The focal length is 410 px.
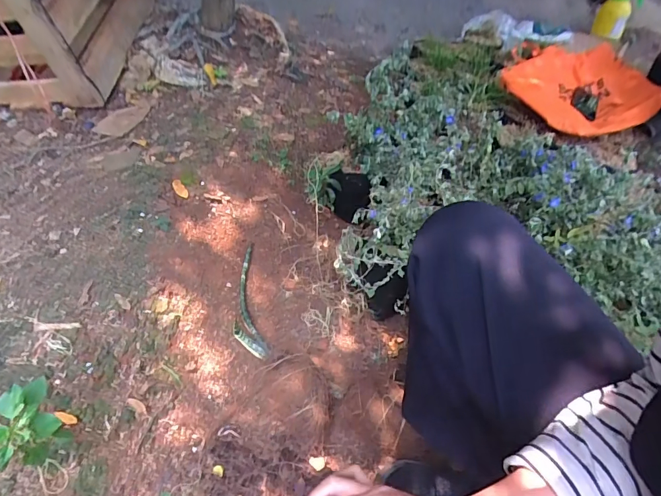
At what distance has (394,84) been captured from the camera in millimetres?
939

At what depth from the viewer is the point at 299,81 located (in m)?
1.29

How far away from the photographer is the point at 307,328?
0.85 metres

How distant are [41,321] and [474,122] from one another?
1.08 meters

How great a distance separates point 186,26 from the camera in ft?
4.04

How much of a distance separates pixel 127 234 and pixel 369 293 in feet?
1.57

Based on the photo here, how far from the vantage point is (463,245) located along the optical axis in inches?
16.38

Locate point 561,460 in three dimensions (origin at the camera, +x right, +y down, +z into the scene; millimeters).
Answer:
(179, 165, 315)

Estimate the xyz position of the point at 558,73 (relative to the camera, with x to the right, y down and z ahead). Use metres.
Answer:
(0.723, -0.553, 1.286)

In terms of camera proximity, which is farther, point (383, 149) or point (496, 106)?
point (496, 106)

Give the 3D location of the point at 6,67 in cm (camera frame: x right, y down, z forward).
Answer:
(-80.4, -44.8, 100.8)

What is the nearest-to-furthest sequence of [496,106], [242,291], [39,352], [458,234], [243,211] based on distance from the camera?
[458,234], [39,352], [242,291], [243,211], [496,106]

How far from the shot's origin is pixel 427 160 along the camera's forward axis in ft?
2.92

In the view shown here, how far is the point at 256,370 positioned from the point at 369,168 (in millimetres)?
505

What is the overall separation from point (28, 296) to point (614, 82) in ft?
5.49

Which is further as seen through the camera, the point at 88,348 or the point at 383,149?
the point at 383,149

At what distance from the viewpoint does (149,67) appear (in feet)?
3.84

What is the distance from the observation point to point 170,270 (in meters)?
0.77

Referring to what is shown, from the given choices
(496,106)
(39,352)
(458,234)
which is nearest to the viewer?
(458,234)

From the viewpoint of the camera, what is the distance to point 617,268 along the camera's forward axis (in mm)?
708

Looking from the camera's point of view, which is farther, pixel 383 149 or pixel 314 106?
pixel 314 106

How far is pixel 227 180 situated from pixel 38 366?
21.22 inches

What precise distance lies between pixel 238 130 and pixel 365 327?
2.006ft
